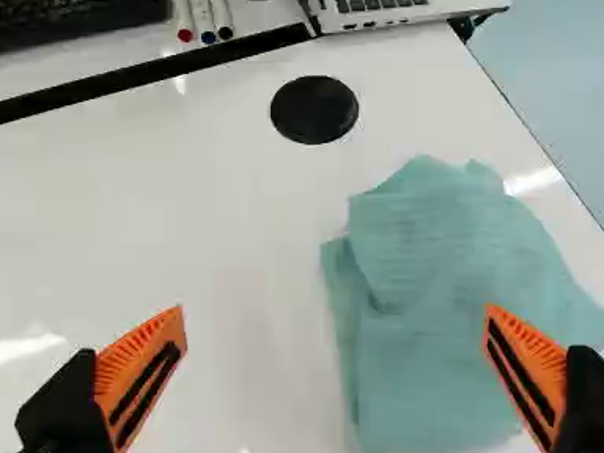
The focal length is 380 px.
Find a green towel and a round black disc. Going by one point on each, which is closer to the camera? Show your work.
Green towel: pixel (449, 298), depth ≈ 24.5 cm
Round black disc: pixel (315, 109), depth ≈ 38.2 cm
Comparison: 24.5 < 38.2
Answer: green towel
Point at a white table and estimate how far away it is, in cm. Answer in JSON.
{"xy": [175, 236], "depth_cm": 32.3}
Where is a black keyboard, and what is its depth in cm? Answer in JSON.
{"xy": [49, 16], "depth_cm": 40.1}
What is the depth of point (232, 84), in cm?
39.7
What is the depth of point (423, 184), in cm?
28.1
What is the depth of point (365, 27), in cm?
41.2
